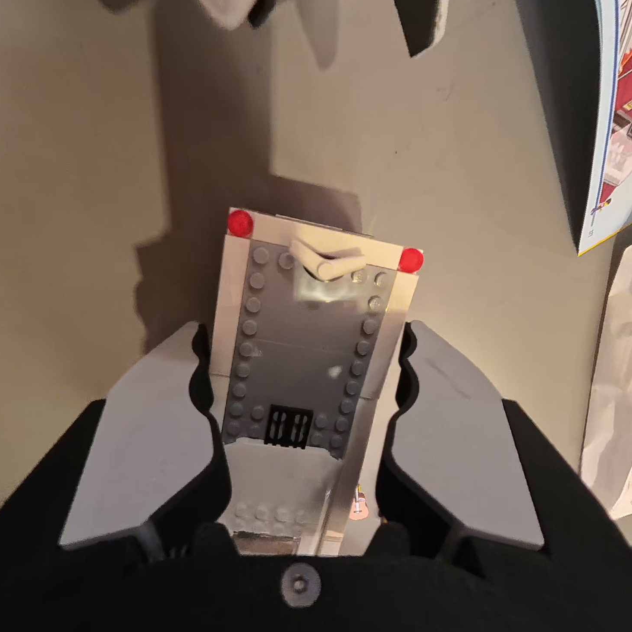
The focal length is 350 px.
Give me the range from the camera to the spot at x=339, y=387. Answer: 0.127 metres.
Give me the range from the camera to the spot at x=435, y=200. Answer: 0.191 metres.
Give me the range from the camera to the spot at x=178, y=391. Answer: 0.089 metres.
